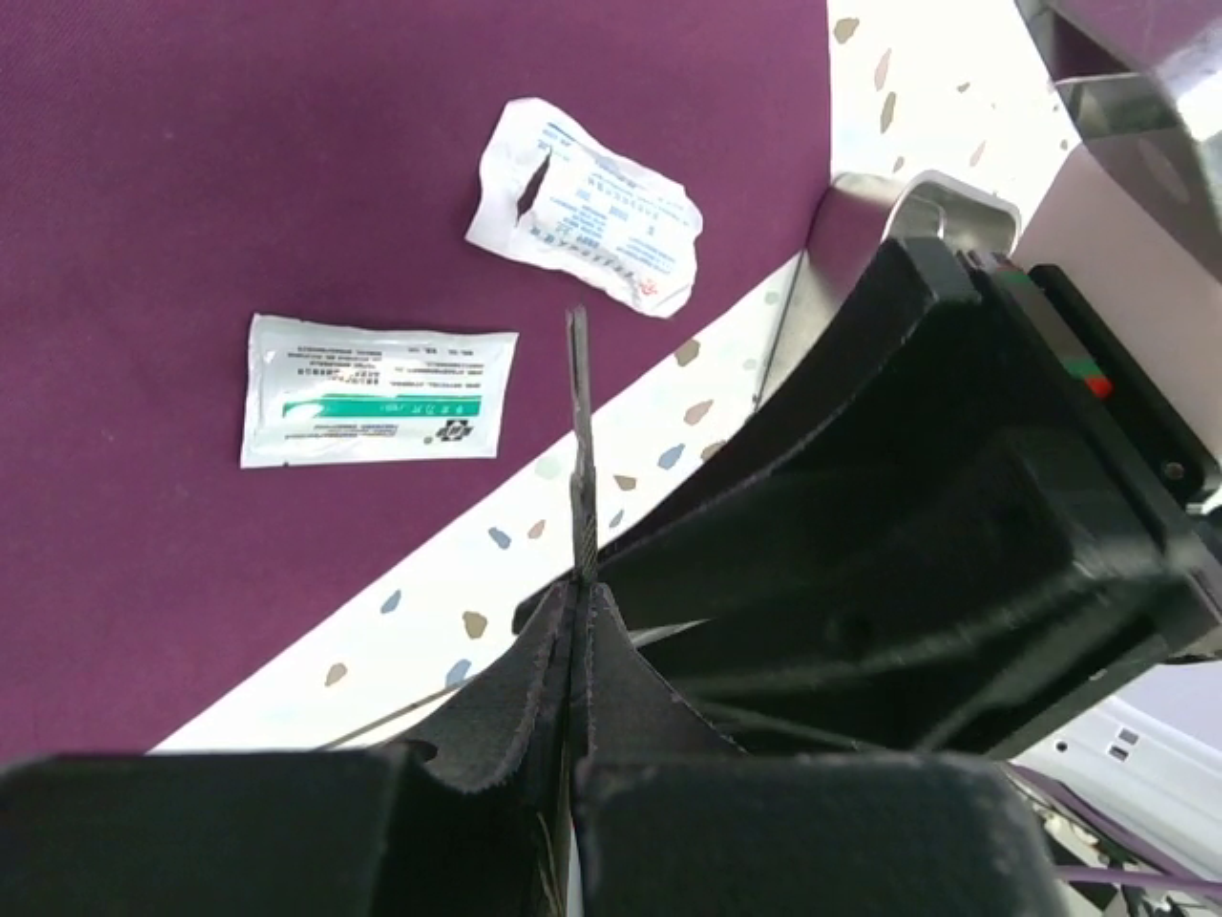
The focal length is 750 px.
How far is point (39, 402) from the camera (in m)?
0.187
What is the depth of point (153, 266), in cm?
19.2
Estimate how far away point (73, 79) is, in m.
0.168
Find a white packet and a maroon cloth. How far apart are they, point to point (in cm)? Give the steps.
White packet: pixel (613, 224), depth ~ 27.8 cm
Maroon cloth: pixel (218, 161), depth ~ 19.2 cm
Offset in the image plane ~ 10.3 cm
Depth offset = 27.8 - 19.2 = 8.6 cm
Straight-line distance = sqrt(offset in the image plane**2 + depth offset**2) = sqrt(10.3**2 + 8.6**2) = 13.4 cm
